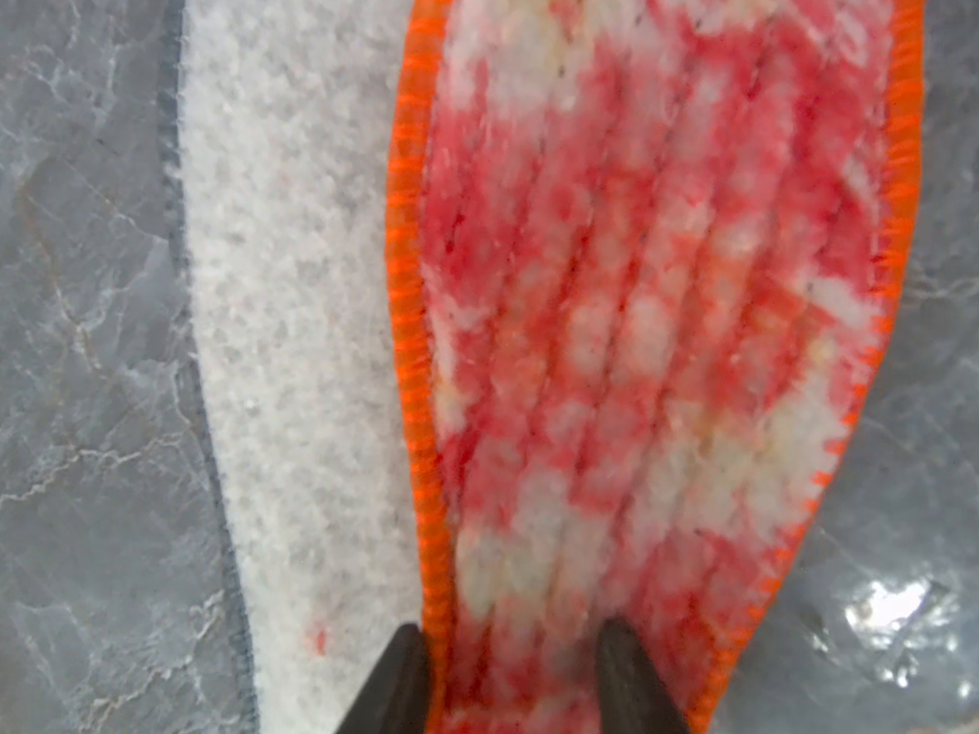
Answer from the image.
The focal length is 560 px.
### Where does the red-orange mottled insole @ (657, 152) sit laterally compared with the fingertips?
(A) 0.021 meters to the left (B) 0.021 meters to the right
B

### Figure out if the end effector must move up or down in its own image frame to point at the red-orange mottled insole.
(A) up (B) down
A

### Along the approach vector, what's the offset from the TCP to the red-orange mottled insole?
0.021 meters

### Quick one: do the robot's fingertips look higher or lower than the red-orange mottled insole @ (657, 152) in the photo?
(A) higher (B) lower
B

